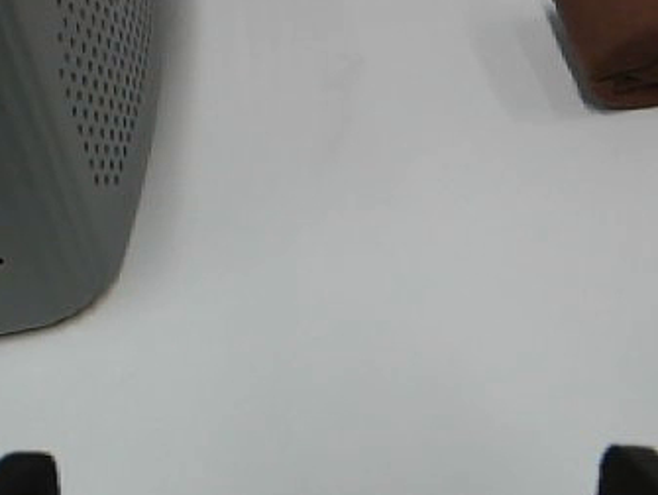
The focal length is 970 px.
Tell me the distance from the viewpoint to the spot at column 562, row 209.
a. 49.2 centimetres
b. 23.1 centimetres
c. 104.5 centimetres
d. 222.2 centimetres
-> a
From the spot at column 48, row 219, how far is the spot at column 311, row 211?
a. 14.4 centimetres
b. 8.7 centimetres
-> a
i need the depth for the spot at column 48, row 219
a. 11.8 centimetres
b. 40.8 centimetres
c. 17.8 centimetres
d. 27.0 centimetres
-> b
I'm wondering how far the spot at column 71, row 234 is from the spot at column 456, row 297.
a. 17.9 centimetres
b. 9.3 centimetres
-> a
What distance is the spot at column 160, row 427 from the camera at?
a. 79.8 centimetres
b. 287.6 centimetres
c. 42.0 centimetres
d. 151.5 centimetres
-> c
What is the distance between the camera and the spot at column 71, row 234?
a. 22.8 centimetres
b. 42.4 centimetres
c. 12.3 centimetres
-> b
